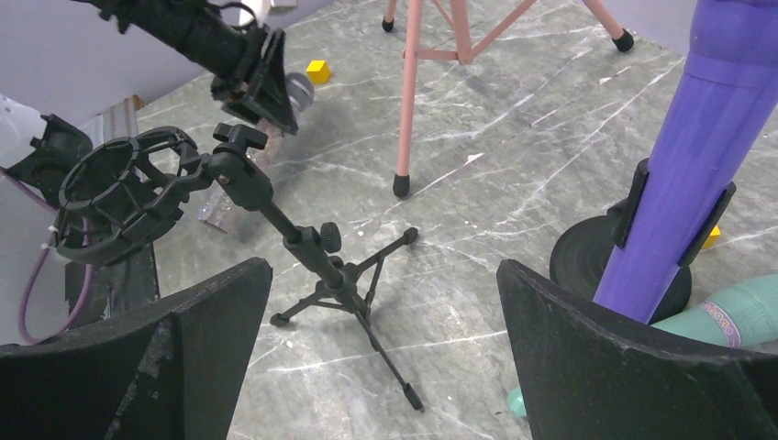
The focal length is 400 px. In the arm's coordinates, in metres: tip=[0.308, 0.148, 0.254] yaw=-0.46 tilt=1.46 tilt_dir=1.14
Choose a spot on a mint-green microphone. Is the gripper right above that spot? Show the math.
Mint-green microphone: at (733, 321)
Spot straight below the gripper: (458, 391)
Error right in the picture ~ 0.210 m
Error up in the picture ~ 0.033 m
Picture right, in the arm's axes = (cos(yaw), sin(yaw)) = (cos(-0.46), sin(-0.46)) = (0.896, -0.444)
Picture up, in the arm's axes = (-sin(yaw), cos(yaw)) = (0.444, 0.896)
Move = error right * picture right + error up * picture up = 0.210 * (0.896, -0.444) + 0.033 * (0.444, 0.896) = (0.203, -0.064) m
New position = tip + move = (0.308, 0.148) + (0.203, -0.064) = (0.511, 0.084) m
Distance to move = sqrt(0.203**2 + (-0.064)**2) = 0.213 m
Lined up (within 0.02 m)? 0.213 >= 0.02, so no
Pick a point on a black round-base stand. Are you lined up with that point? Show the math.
Black round-base stand: at (582, 251)
Spot straight below the gripper: (458, 391)
Error right in the picture ~ 0.127 m
Error up in the picture ~ 0.114 m
Picture right, in the arm's axes = (cos(yaw), sin(yaw)) = (cos(-0.46), sin(-0.46)) = (0.896, -0.444)
Picture up, in the arm's axes = (-sin(yaw), cos(yaw)) = (0.444, 0.896)
Move = error right * picture right + error up * picture up = 0.127 * (0.896, -0.444) + 0.114 * (0.444, 0.896) = (0.164, 0.046) m
New position = tip + move = (0.308, 0.148) + (0.164, 0.046) = (0.472, 0.194) m
Distance to move = sqrt(0.164**2 + 0.046**2) = 0.170 m
Lined up (within 0.02 m)? 0.170 >= 0.02, so no
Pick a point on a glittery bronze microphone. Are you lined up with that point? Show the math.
Glittery bronze microphone: at (222, 215)
Spot straight below the gripper: (458, 391)
Error right in the picture ~ -0.289 m
Error up in the picture ~ 0.222 m
Picture right, in the arm's axes = (cos(yaw), sin(yaw)) = (cos(-0.46), sin(-0.46)) = (0.896, -0.444)
Picture up, in the arm's axes = (-sin(yaw), cos(yaw)) = (0.444, 0.896)
Move = error right * picture right + error up * picture up = -0.289 * (0.896, -0.444) + 0.222 * (0.444, 0.896) = (-0.160, 0.327) m
New position = tip + move = (0.308, 0.148) + (-0.160, 0.327) = (0.148, 0.475) m
Distance to move = sqrt((-0.160)**2 + 0.327**2) = 0.364 m
Lined up (within 0.02 m)? 0.364 >= 0.02, so no
